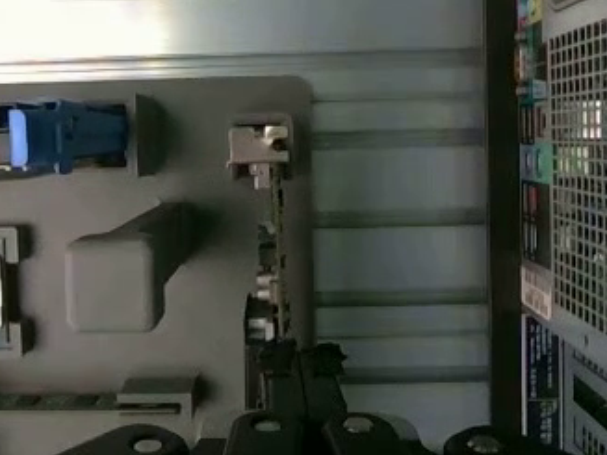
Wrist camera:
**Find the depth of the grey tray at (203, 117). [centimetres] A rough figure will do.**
The scene depth at the grey tray at (203, 117) is 36 centimeters.

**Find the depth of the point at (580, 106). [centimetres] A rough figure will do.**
The scene depth at the point at (580, 106) is 28 centimeters.

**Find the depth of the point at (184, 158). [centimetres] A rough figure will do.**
The scene depth at the point at (184, 158) is 36 centimeters.

